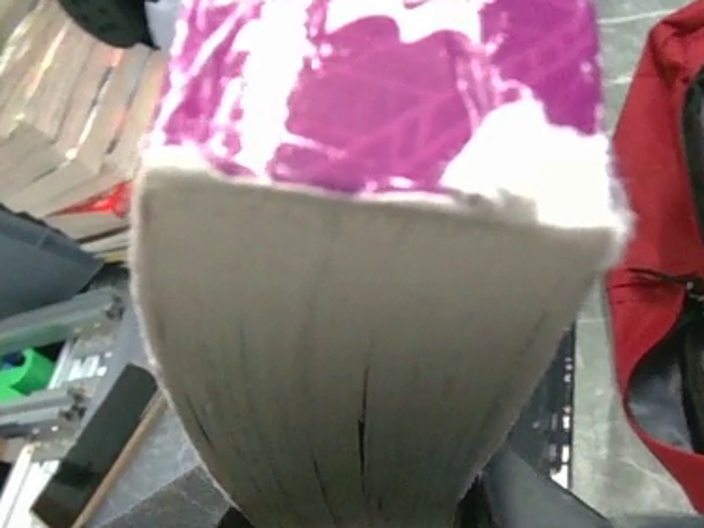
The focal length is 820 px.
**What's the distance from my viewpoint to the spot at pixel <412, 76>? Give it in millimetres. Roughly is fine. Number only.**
61

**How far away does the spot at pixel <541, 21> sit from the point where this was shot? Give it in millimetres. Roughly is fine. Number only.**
64

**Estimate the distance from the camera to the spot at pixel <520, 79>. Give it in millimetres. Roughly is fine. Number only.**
61

